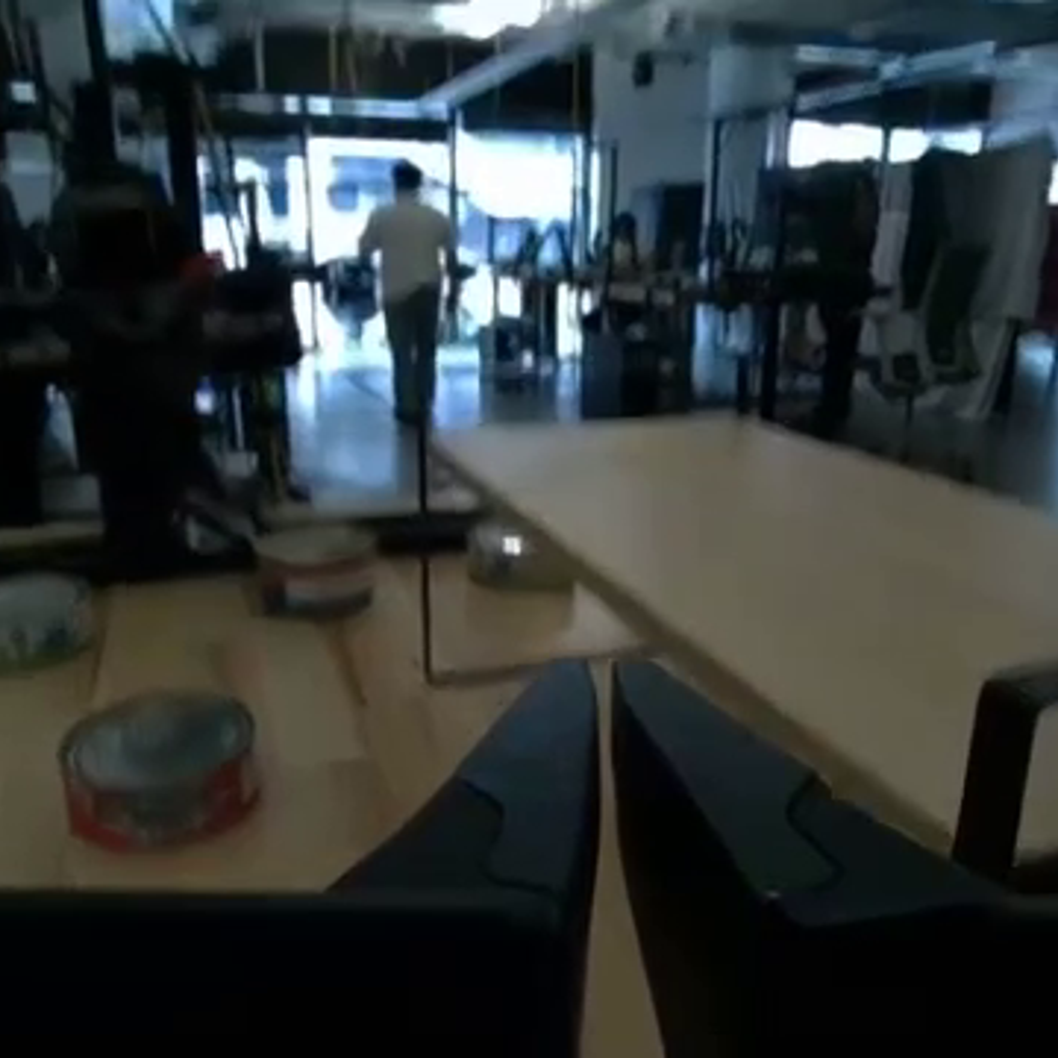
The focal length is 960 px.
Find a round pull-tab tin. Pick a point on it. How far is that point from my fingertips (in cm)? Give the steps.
Where the fingertips would meet: pixel (602, 698), depth ~ 10.9 cm
Round pull-tab tin: pixel (154, 753), depth ~ 41.4 cm
Forward = object depth - fingertip depth = 41.4 - 10.9 = 30.5 cm
Right of the fingertips ~ -16.5 cm
Down from the fingertips ~ 7.7 cm
Total distance = sqrt(forward**2 + right**2 + down**2) = sqrt(30.5**2 + (-16.5)**2 + 7.7**2) = 35.5 cm
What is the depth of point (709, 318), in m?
4.474
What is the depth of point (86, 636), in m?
0.601
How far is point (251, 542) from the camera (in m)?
0.741
